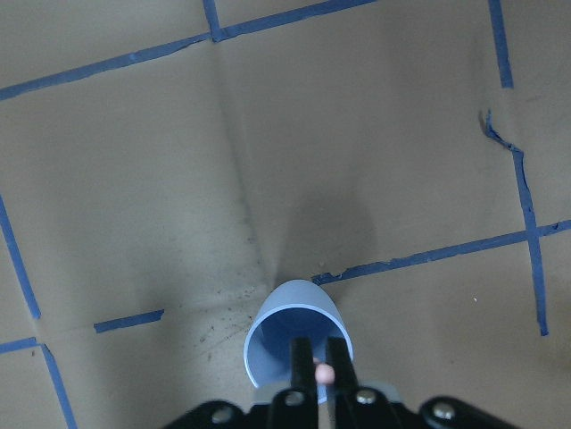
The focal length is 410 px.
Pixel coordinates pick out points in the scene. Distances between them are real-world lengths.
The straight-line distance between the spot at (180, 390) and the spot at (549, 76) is 45.6 centimeters.
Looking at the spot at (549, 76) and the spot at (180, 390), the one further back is the spot at (180, 390).
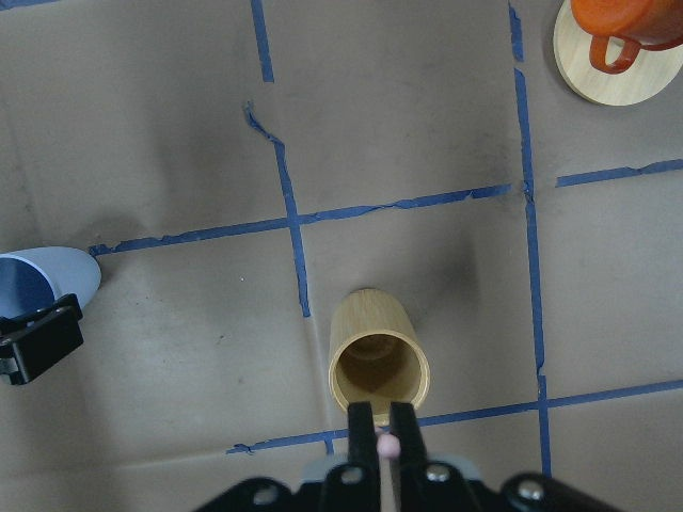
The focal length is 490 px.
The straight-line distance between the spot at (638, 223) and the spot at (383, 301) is 27.5 centimeters.
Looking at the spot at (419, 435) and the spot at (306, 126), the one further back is the spot at (306, 126).
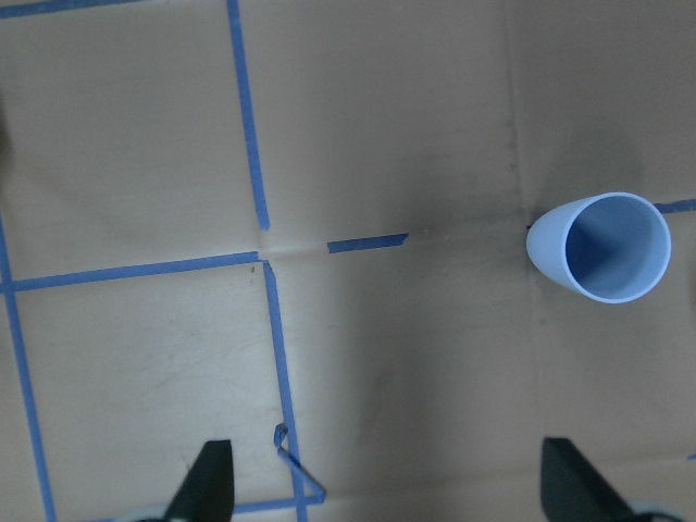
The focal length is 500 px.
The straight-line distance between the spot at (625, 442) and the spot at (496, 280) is 20.2 centimeters.
